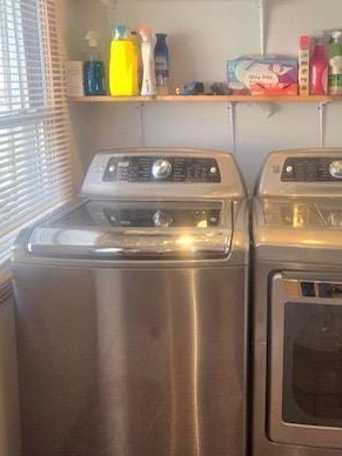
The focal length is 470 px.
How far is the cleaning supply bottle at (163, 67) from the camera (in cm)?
187.4
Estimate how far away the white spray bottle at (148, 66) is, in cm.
180.5
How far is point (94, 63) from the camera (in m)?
1.88
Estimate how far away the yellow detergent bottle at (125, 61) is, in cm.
180.7
